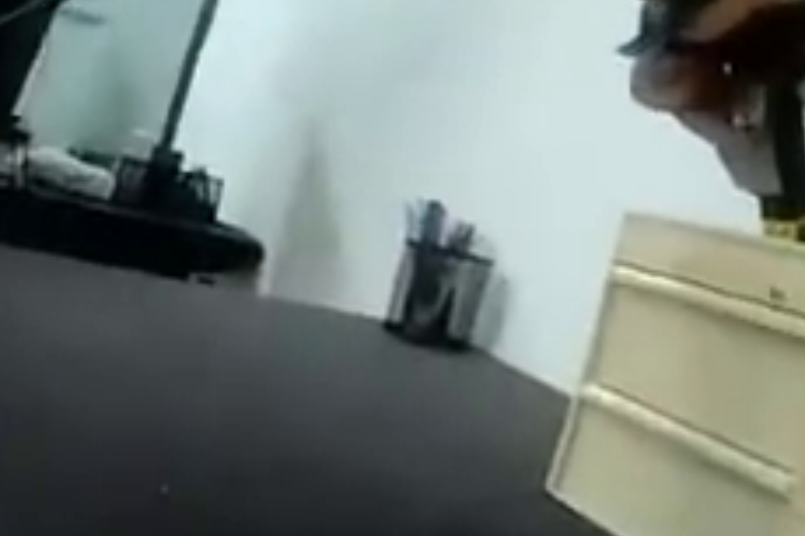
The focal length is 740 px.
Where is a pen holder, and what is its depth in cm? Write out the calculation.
Location: (439, 289)
Opposite edges: (397, 286), (482, 307)
Span in the image = sqrt((482 - 397)^2 + (307 - 286)^2) = 88 px
Physical span ≈ 9.0 cm
Distance from the camera = focal length * physical span / span in the image = 740 * 9.0 / 88 = 75.7 cm
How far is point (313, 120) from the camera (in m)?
1.318
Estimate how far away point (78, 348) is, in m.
0.376
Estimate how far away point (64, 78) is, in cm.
216.2
